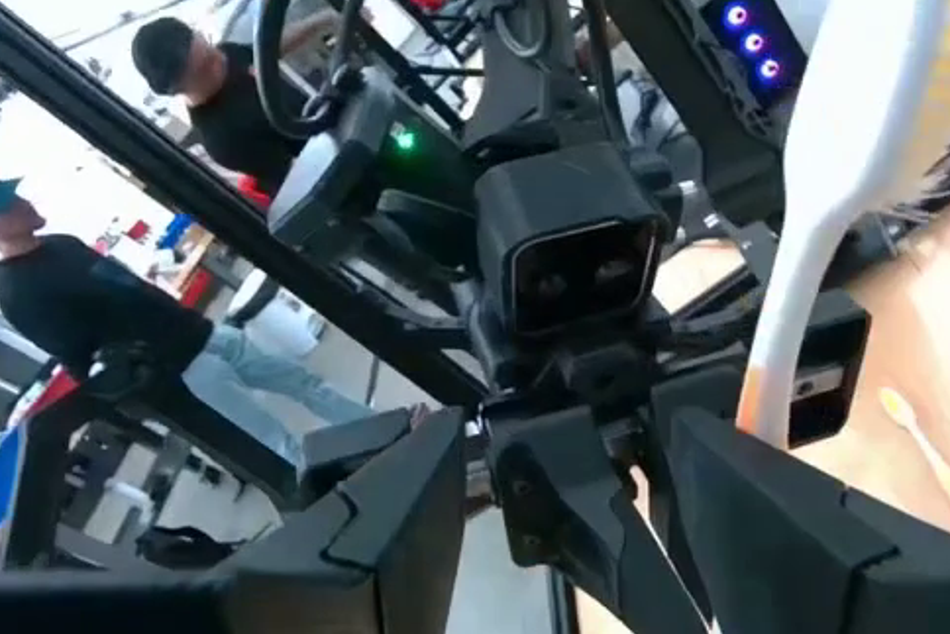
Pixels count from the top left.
In the wrist camera image, what side-to-side and up-down translation aligns the tool tip with the white toothbrush @ (x=815, y=195)? Measure in centimeters. 2.4 cm to the right / 4.4 cm up.
